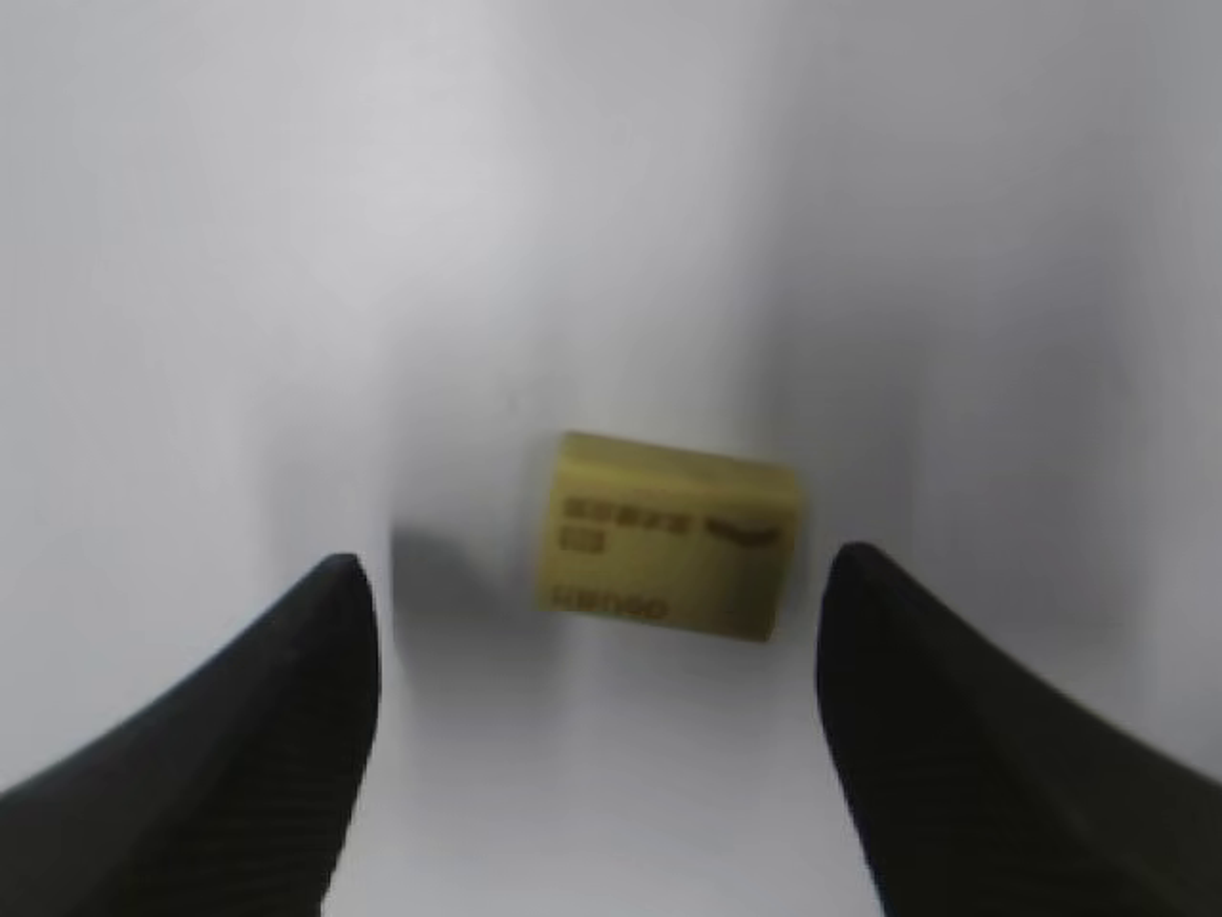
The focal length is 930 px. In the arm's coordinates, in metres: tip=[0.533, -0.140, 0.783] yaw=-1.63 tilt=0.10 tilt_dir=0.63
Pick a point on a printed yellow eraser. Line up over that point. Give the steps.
Printed yellow eraser: at (673, 533)
Spot straight below the gripper: (606, 619)
Offset right in the picture ~ 0.008 m
Offset up in the picture ~ 0.015 m
Picture right, in the arm's axes = (cos(yaw), sin(yaw)) = (cos(-1.63), sin(-1.63)) = (-0.059, -0.998)
Picture up, in the arm's axes = (-sin(yaw), cos(yaw)) = (0.998, -0.059)
Move = offset right * picture right + offset up * picture up = 0.008 * (-0.059, -0.998) + 0.015 * (0.998, -0.059) = (0.014, -0.009) m
Goal = tip + move = (0.533, -0.140) + (0.014, -0.009) = (0.547, -0.149) m
Distance to move = sqrt(0.014**2 + (-0.009)**2) = 0.017 m
Lined up already (within 0.02 m)? 0.017 < 0.02, so yes
